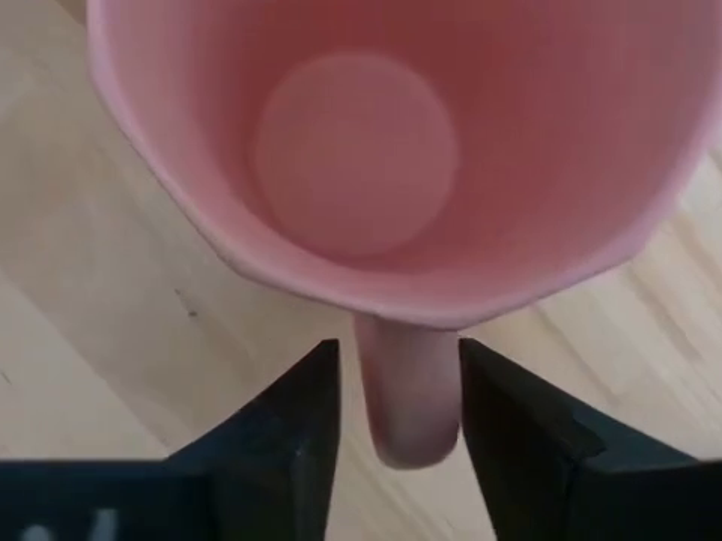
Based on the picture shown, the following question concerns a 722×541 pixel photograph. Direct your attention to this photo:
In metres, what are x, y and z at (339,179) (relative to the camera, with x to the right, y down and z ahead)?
(-0.007, -0.029, 0.153)

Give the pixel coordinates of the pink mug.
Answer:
[405, 151]

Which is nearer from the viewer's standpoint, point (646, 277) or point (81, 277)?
point (81, 277)

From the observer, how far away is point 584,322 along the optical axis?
175mm

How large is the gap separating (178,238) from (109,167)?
3.1 centimetres

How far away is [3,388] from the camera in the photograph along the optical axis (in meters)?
0.15

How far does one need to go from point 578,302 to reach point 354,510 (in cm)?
10.7

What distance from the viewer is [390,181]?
0.505 ft

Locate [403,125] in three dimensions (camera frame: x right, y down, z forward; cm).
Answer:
(1.4, -4.6, 15.4)

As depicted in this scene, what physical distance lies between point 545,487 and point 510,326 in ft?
0.35

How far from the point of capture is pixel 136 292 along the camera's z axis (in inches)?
6.12

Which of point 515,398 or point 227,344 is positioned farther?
point 227,344

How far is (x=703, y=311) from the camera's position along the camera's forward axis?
7.24 inches

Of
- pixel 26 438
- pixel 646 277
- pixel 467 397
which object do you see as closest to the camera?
pixel 467 397

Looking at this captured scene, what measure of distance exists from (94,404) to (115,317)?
28mm

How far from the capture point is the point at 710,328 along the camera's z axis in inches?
7.26

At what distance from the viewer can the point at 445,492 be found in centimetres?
16.7

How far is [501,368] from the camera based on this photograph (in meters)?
0.09
